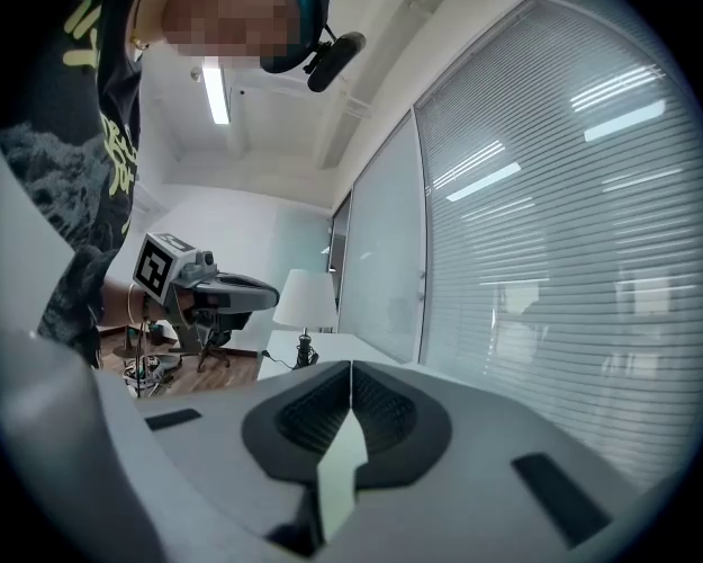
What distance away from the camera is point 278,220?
6.628 feet

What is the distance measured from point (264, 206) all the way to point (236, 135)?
3.686 feet

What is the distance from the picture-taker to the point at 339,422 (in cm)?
8.9

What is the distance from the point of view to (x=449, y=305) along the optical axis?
51.1 centimetres

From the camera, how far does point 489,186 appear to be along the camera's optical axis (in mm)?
363

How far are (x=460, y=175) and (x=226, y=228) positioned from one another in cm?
238.6

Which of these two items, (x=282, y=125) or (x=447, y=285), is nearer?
(x=447, y=285)

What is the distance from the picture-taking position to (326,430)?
0.258 ft

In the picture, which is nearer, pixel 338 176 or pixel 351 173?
pixel 351 173

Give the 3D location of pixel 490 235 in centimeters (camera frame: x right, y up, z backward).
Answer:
(38.6, 12.4, -38.2)

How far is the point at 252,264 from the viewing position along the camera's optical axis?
73.81 inches

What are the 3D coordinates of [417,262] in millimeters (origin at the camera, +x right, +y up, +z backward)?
(272, 75, -665)

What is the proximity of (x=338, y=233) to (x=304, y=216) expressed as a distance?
21.28 inches

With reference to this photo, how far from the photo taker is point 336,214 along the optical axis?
2106 mm

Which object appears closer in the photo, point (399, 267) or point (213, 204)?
point (399, 267)

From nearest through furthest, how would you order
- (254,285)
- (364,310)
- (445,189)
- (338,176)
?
(254,285) → (445,189) → (364,310) → (338,176)

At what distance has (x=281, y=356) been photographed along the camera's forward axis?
21.53 inches

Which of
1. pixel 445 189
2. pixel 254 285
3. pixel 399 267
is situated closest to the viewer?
pixel 254 285

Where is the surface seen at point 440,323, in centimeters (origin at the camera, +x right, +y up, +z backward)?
(30.5, -14.6, -53.6)

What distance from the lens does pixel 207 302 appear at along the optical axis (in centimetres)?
15.6

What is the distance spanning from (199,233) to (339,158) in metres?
2.192

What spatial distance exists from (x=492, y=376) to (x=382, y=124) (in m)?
1.635

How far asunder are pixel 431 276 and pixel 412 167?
0.570m
